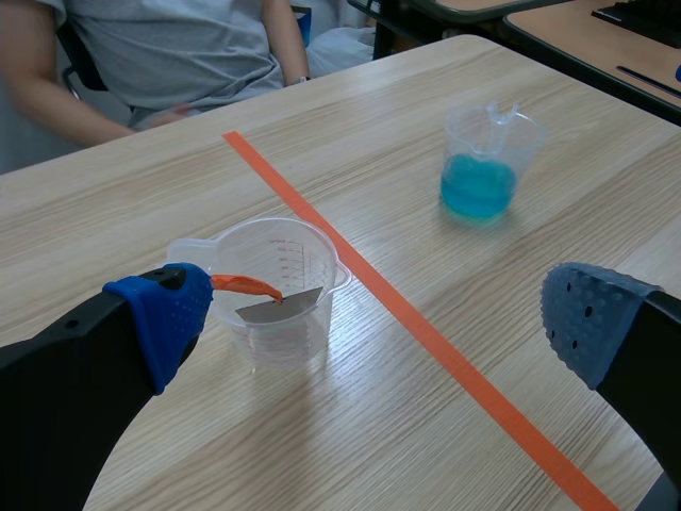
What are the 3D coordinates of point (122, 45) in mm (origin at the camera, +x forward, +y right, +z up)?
(731, -390, 387)

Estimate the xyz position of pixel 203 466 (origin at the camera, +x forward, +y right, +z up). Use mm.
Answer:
(275, -93, -135)

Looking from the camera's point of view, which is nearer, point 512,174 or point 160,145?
point 512,174

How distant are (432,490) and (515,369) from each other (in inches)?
4.64

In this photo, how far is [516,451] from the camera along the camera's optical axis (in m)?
0.291

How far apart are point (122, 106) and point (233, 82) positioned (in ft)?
0.826

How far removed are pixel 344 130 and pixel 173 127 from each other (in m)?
0.217

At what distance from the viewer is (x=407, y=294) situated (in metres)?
0.376

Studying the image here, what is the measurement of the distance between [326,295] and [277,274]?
0.080 metres

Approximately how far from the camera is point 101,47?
29.27 inches

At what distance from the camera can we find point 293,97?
59.1cm

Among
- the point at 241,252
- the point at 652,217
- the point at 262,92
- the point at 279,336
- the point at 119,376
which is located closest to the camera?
the point at 119,376

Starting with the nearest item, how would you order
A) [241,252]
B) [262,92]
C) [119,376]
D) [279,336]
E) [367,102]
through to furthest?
[119,376]
[279,336]
[241,252]
[367,102]
[262,92]

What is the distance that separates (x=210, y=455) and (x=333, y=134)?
0.398 meters

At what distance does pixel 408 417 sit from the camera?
30.3 centimetres

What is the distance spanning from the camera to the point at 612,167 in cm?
52.0

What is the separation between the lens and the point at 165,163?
48.1 cm

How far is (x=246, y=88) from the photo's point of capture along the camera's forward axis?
0.801 metres

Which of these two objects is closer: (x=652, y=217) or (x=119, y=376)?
(x=119, y=376)

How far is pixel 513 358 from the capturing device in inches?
13.35

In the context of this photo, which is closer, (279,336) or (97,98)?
(279,336)

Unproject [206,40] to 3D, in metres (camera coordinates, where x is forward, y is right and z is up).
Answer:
(0.750, -0.248, 0.404)

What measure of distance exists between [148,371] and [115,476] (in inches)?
9.27
